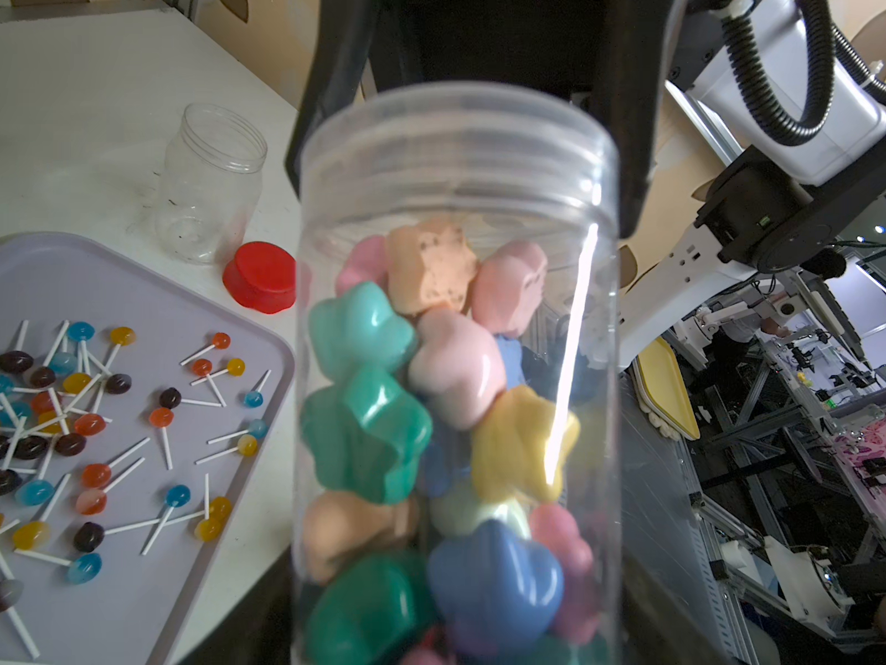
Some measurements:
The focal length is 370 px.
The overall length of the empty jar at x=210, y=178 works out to 14 centimeters.
